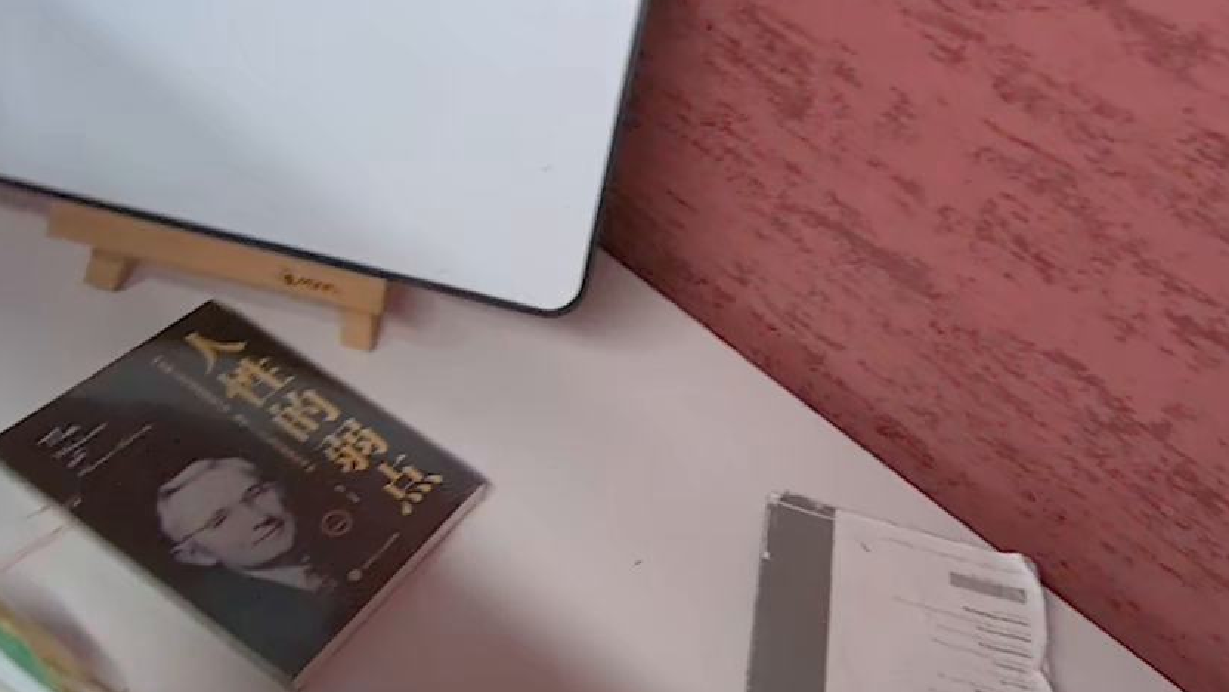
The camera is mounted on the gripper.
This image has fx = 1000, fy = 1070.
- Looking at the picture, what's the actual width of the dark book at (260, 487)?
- 14.6 cm
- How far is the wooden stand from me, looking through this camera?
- 58.1 cm
